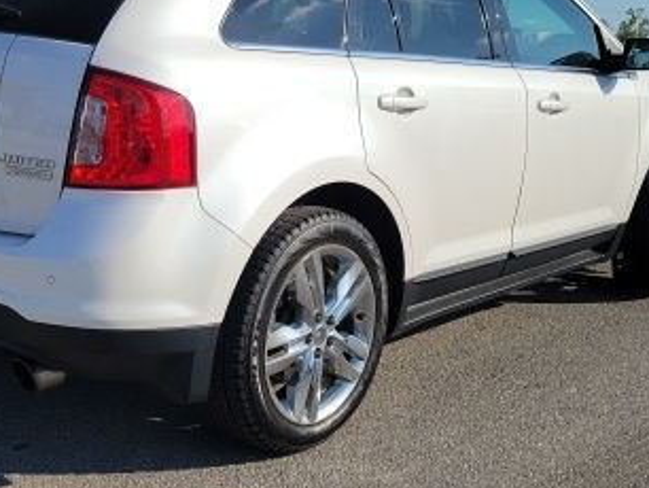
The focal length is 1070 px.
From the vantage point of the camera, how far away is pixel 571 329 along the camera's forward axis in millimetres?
5270

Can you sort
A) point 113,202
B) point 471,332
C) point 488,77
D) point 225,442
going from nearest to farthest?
point 113,202, point 225,442, point 488,77, point 471,332

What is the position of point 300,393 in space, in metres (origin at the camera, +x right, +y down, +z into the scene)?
(-0.08, 0.49, 3.50)

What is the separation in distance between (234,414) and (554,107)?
7.07ft

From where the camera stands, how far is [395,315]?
397cm

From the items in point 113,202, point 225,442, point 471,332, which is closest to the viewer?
point 113,202

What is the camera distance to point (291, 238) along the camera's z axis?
130 inches

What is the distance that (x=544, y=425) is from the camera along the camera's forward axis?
3.95m

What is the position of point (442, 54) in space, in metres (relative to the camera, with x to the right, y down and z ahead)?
(0.44, -0.71, 4.11)

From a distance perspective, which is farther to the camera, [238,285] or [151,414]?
[151,414]

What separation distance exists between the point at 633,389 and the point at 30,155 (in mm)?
2657

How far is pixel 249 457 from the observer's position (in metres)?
3.48

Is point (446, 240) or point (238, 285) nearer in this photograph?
point (238, 285)

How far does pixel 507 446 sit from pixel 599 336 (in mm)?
1623

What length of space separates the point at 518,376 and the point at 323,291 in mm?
1299

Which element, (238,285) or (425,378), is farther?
(425,378)

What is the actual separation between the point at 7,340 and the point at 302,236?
0.94 metres

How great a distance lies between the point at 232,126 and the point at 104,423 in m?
1.24

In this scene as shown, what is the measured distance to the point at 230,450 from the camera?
352 cm

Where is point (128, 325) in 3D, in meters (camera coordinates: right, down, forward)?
(-0.55, 0.23, 2.95)

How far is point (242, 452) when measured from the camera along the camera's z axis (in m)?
3.51

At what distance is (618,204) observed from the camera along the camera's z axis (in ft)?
17.6

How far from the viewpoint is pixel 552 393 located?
14.1 feet
